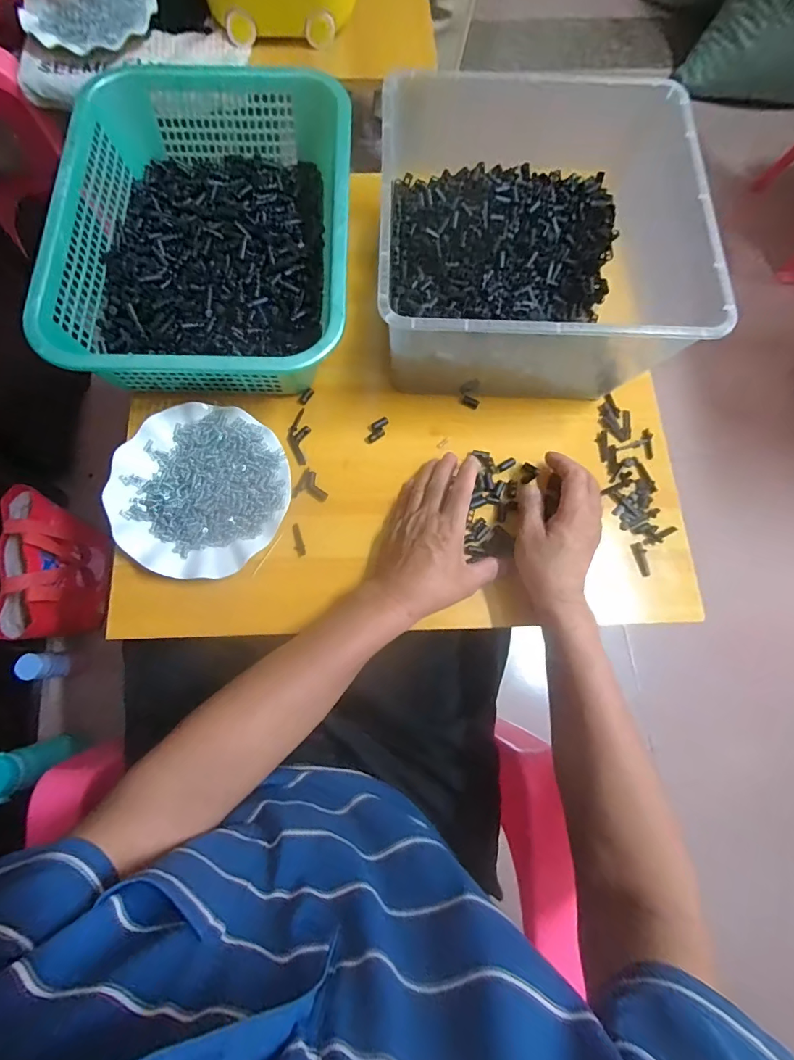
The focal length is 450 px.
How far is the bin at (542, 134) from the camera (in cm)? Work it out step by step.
Opposite edges: (376, 284), (732, 284)
Real size ≈ 37.5 cm
Apparent size = 732 − 376 = 356 px
Distance from the camera = focal length × real size ÷ apparent size = 450 × 37.5 ÷ 356 = 47.4 cm
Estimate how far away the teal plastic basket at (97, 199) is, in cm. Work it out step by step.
Opposite edges: (34, 265), (347, 263)
Real size ≈ 34.7 cm
Apparent size = √((347 − 34)² + (265 − 263)²) = 313 px
Distance from the camera = focal length × real size ÷ apparent size = 450 × 34.7 ÷ 313 = 49.9 cm
